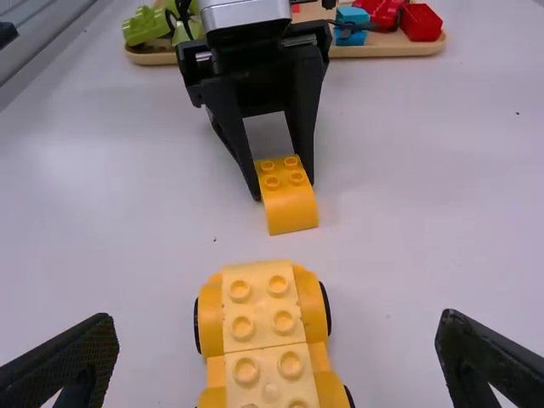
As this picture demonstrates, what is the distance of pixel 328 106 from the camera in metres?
0.31

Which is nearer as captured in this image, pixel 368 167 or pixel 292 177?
pixel 292 177

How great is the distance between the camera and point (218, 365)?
0.14 metres

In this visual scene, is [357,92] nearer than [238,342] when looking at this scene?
No

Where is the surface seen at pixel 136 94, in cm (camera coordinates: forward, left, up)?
(33.8, 13.9, 11.5)

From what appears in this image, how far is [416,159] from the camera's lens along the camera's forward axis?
25.7 cm

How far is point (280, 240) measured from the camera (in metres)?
0.21

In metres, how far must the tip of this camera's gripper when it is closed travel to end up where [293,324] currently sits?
0.03

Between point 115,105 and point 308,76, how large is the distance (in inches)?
8.32

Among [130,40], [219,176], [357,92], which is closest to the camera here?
[219,176]

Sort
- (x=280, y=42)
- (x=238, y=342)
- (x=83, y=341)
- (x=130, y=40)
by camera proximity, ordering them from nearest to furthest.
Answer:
(x=83, y=341)
(x=238, y=342)
(x=280, y=42)
(x=130, y=40)

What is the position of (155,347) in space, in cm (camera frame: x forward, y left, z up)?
(16.5, 5.8, -6.9)

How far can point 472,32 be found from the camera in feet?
1.39

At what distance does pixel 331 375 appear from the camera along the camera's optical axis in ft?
0.43

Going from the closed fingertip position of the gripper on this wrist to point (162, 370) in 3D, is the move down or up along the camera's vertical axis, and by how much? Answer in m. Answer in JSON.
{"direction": "down", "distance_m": 0.042}

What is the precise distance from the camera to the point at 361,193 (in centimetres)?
23.3

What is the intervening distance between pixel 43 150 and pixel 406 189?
0.964 feet

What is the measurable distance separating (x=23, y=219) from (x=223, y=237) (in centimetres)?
14.1

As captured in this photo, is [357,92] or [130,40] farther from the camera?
[130,40]

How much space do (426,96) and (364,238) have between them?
193 millimetres

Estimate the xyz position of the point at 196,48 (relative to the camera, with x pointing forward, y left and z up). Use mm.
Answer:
(210, 48, 101)

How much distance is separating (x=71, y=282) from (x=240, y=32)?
171mm

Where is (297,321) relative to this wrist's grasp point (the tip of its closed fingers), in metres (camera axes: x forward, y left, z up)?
(0.036, -0.009, -0.010)

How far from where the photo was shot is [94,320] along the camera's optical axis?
86 millimetres

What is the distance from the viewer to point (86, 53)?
1.354 feet

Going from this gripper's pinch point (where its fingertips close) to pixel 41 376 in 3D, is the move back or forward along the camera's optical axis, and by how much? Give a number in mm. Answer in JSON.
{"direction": "back", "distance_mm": 29}

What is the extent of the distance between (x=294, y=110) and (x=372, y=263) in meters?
0.12
